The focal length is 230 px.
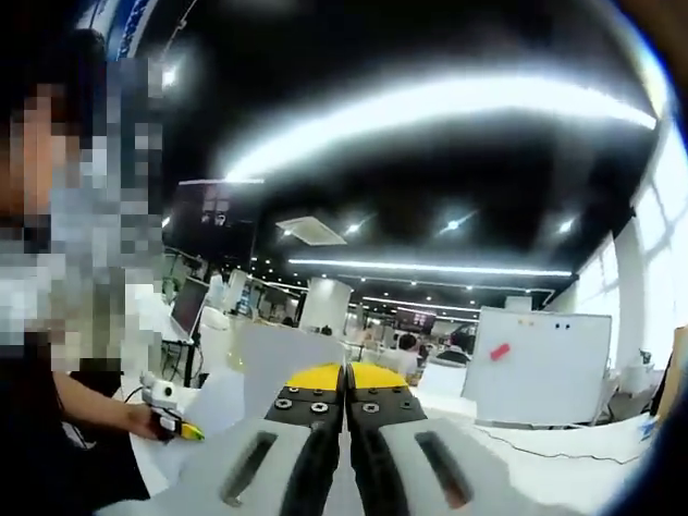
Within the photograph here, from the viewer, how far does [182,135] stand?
2.163m

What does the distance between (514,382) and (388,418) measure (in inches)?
48.09

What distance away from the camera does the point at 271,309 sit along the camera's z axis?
192.88 inches

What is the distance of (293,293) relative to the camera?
17.038 feet

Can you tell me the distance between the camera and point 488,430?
670 mm

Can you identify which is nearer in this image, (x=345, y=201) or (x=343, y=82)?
(x=343, y=82)

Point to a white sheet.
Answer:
[281, 357]

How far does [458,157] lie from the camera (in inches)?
78.40

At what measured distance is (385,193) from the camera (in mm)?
2865

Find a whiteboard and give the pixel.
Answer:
[543,366]

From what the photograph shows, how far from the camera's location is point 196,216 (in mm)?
880

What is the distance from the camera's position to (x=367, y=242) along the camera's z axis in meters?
4.202

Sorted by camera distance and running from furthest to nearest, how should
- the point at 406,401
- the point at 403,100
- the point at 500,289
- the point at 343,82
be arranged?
the point at 500,289, the point at 343,82, the point at 403,100, the point at 406,401

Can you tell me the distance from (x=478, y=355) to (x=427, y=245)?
9.915 ft

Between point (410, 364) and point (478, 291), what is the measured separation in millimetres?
3700

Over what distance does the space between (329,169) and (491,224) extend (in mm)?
2365

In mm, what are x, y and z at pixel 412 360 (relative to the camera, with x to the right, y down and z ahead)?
(792, 1197, 2397)

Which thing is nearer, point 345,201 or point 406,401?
point 406,401

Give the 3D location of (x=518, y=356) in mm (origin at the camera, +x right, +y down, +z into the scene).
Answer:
(871, 488, 815)
